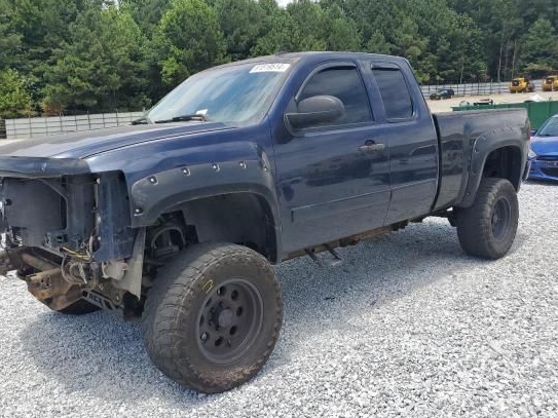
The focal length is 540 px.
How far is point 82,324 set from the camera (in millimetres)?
4286

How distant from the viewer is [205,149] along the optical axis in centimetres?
312

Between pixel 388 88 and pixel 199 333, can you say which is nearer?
pixel 199 333

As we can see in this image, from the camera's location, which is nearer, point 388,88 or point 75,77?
point 388,88

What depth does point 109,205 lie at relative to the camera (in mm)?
2801

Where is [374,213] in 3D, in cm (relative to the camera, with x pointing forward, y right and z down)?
(429, 76, 3)

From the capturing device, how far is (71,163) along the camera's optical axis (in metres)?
2.69

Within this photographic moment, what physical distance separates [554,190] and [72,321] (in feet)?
29.5

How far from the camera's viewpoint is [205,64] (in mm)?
59171

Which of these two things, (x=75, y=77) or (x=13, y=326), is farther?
(x=75, y=77)

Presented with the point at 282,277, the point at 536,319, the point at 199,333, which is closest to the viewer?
the point at 199,333

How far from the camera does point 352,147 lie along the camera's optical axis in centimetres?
401

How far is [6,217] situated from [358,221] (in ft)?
8.11

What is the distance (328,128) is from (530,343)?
2044 millimetres

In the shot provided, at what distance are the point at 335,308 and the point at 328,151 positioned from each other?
1409mm

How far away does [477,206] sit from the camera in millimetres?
5425

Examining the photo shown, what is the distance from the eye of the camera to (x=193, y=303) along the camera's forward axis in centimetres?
296

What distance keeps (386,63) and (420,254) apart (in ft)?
7.59

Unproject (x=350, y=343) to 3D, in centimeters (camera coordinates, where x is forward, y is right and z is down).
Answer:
(379, 51, 95)

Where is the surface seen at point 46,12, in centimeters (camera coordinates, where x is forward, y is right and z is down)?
(5993, -2605, -2201)

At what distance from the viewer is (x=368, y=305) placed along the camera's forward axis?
178 inches

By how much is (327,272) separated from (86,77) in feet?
172

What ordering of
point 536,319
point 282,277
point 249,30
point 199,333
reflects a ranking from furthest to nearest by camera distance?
1. point 249,30
2. point 282,277
3. point 536,319
4. point 199,333
